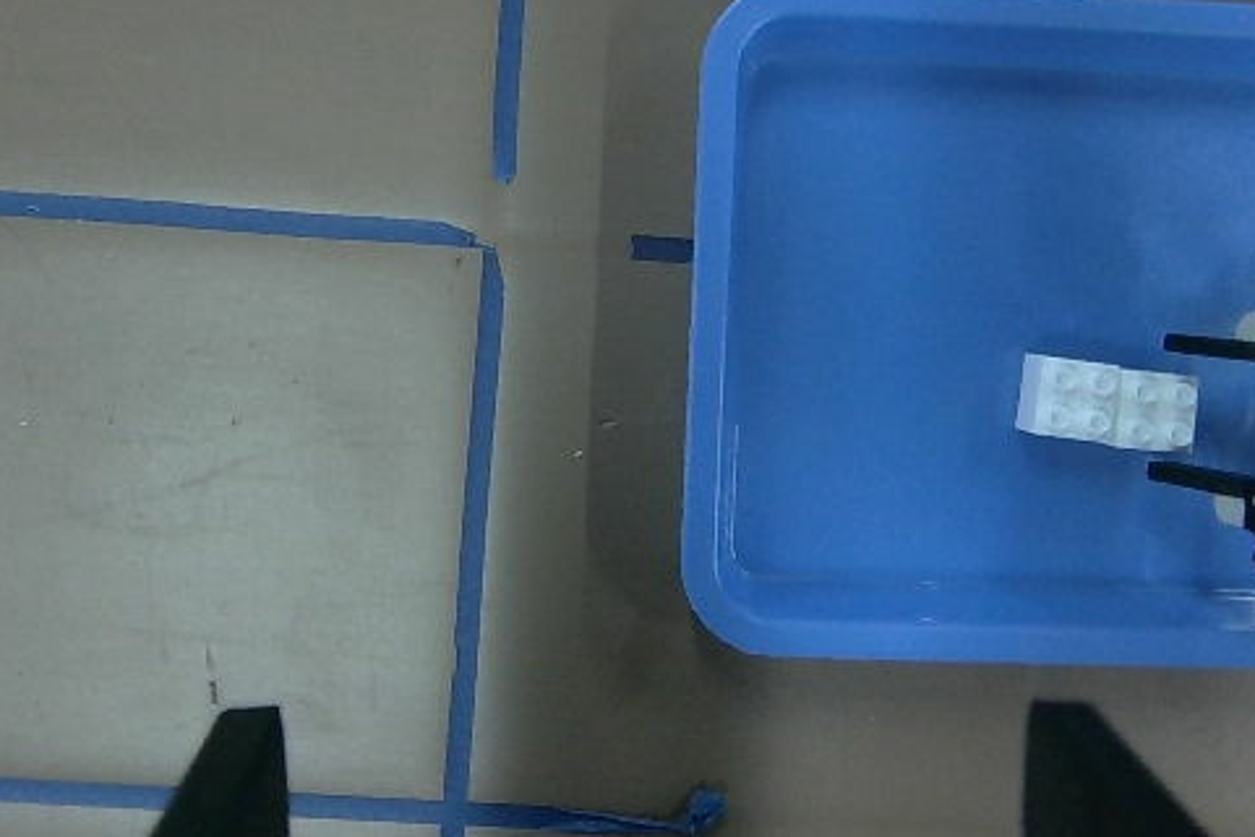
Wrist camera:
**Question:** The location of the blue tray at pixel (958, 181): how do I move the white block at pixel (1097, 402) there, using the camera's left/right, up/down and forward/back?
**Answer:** 51 mm to the left / 92 mm up / 18 mm forward

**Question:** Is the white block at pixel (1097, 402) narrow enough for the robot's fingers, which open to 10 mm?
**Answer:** no

